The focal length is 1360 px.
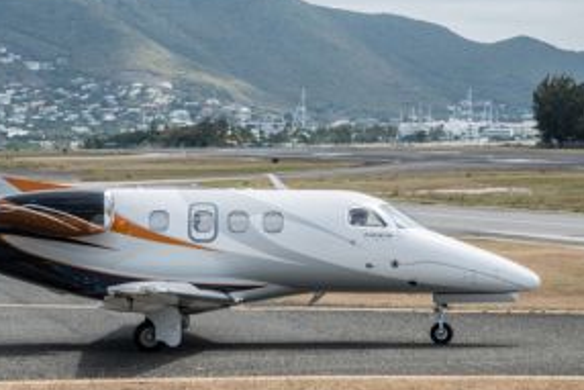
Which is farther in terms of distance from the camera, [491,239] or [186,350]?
[491,239]

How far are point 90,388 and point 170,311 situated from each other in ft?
16.2

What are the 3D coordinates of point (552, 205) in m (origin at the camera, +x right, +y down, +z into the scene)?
(13.75, 0.54, 73.98)

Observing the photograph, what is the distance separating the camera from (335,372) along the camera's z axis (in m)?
24.1

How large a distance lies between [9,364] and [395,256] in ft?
26.8

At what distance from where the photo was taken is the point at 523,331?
97.0ft

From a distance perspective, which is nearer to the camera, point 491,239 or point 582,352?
point 582,352

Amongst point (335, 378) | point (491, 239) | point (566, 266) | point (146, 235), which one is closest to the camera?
point (335, 378)

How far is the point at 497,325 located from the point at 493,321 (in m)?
0.66

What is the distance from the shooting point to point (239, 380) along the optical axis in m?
23.1

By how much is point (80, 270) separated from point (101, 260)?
473 millimetres

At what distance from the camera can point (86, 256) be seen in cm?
2747

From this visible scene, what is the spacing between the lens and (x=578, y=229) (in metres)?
57.6

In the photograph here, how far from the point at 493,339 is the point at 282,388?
7604 mm

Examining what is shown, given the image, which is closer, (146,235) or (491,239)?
(146,235)

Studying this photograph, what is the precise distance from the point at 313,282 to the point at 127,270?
12.5 ft

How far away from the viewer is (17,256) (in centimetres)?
2738

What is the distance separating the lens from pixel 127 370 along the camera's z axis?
80.6 feet

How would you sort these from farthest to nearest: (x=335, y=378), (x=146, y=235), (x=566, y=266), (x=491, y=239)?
1. (x=491, y=239)
2. (x=566, y=266)
3. (x=146, y=235)
4. (x=335, y=378)

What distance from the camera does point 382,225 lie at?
28305 mm

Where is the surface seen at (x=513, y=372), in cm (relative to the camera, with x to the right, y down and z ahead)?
(383, 309, 2423)

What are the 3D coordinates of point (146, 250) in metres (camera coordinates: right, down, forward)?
(-2.96, 1.12, 27.58)

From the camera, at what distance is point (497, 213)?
67.9 m
